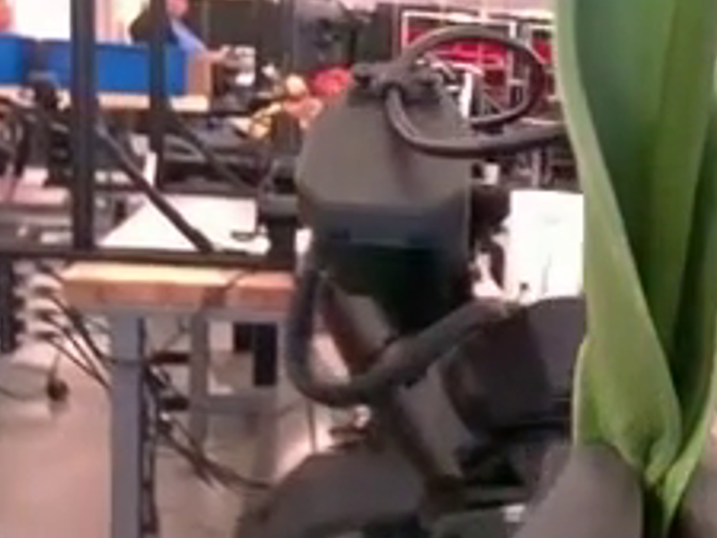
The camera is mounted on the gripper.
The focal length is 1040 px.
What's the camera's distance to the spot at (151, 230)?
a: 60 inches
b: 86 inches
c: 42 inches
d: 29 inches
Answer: b: 86 inches
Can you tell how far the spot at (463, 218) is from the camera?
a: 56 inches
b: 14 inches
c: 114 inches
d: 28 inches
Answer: b: 14 inches
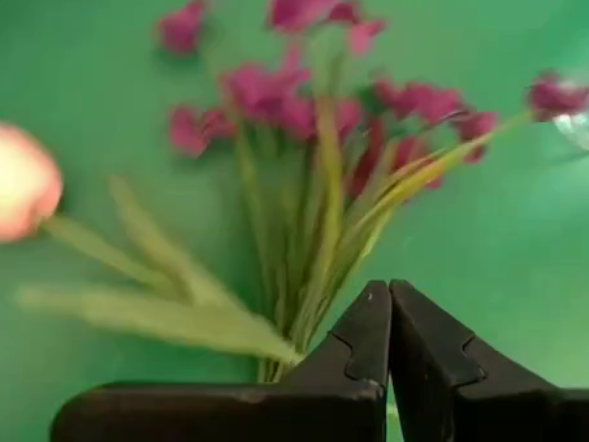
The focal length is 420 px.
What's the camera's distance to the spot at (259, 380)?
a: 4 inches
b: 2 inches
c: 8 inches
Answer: c: 8 inches
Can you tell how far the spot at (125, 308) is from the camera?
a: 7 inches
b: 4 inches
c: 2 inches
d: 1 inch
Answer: a: 7 inches
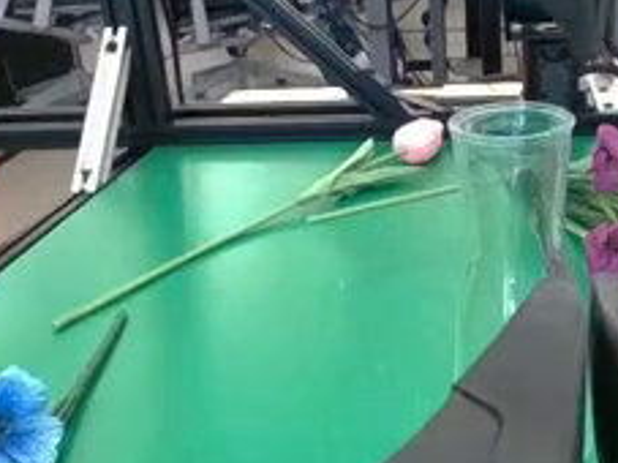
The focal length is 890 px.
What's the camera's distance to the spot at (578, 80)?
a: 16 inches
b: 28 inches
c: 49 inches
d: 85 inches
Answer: b: 28 inches
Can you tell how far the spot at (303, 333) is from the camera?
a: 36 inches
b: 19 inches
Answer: b: 19 inches
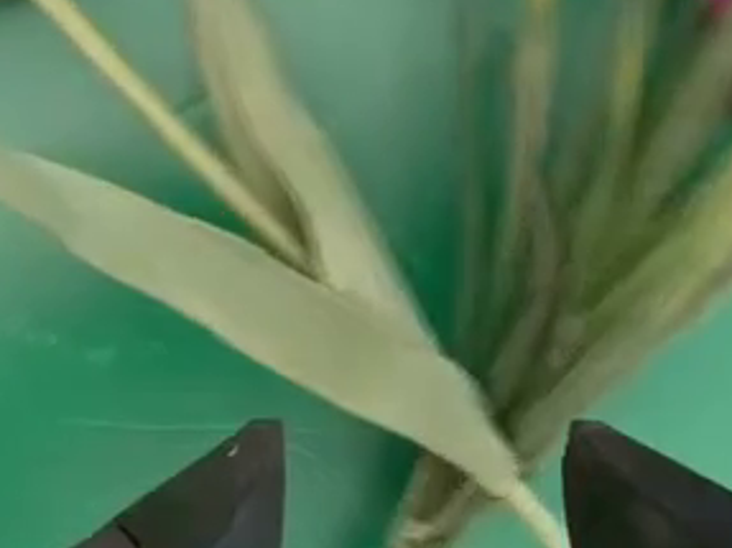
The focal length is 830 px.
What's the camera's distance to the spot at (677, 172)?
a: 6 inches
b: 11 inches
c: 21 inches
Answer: a: 6 inches
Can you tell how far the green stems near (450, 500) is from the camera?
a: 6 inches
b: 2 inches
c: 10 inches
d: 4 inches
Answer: a: 6 inches
